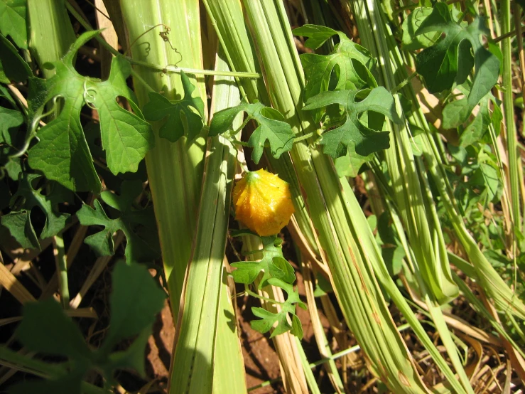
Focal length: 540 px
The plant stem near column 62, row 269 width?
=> 0.7 cm
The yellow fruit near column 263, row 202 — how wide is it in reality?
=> 3.5 cm
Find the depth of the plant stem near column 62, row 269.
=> 37.6 cm
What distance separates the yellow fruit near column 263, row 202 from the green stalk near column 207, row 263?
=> 5.0 cm
